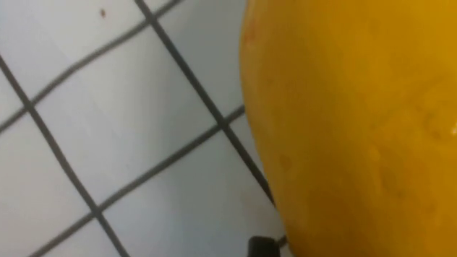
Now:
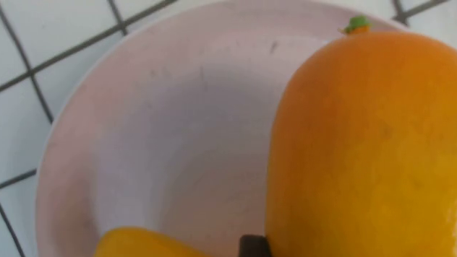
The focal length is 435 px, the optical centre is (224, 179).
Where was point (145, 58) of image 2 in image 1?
out of view
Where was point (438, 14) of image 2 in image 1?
out of view
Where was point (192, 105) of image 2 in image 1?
out of view
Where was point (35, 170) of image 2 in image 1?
out of view
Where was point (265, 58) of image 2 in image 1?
out of view
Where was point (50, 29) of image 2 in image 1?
out of view
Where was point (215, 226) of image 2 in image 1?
out of view
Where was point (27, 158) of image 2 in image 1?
out of view
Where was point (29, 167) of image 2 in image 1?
out of view
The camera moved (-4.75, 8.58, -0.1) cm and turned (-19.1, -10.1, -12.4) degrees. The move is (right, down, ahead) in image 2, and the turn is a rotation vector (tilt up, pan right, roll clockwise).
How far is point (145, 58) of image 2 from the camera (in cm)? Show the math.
Match in image 1: out of view, so can't triangulate
Depth ~ 16.9 cm
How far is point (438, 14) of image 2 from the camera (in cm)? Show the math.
Match in image 1: out of view, so can't triangulate
Depth ~ 14.9 cm
